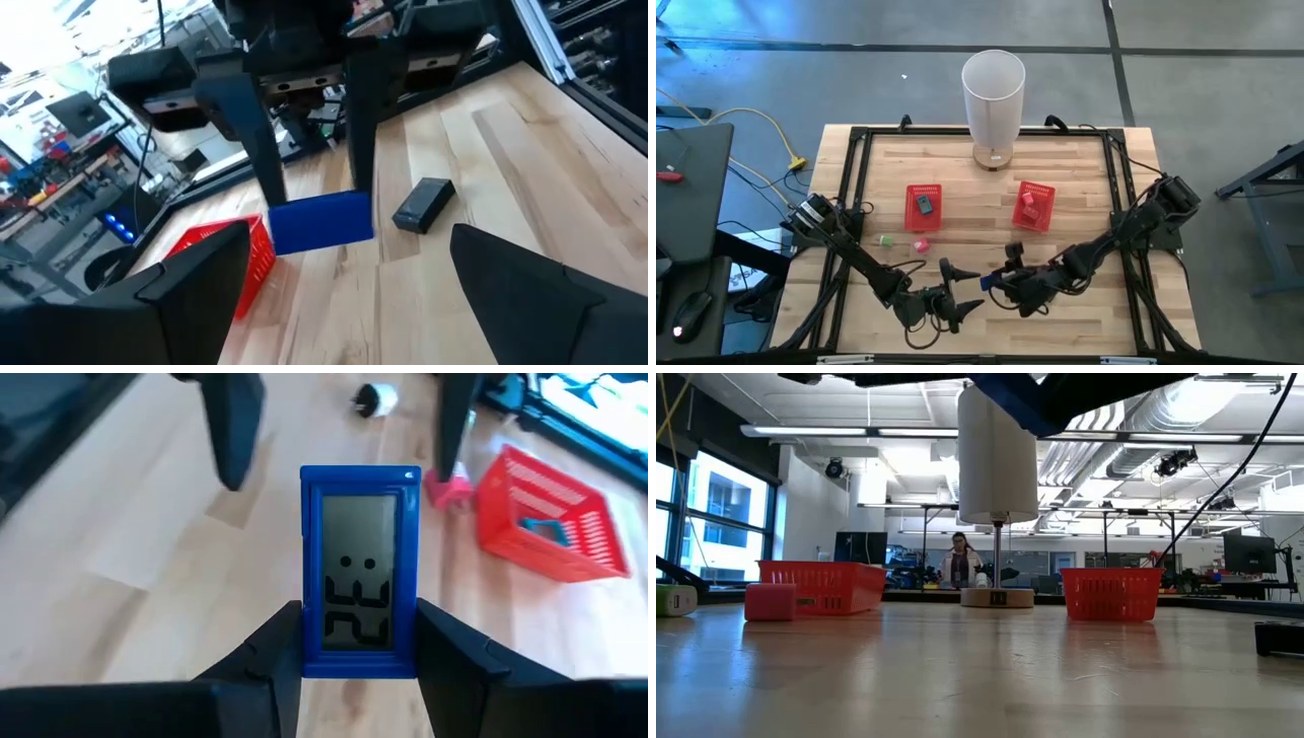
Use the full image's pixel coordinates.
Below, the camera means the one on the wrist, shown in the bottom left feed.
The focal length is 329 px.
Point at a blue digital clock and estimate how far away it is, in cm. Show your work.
Location: (361, 566)
Endpoints: (360, 465), (360, 677)
Size in the image = 677 - 465 = 212 px
Physical size: about 6.1 cm
Distance from the camera = focal length * physical size / size in the image = 329 * 6.1 / 212 = 9.5 cm
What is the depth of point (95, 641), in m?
0.19
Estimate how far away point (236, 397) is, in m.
0.12
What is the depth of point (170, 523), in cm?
23.9
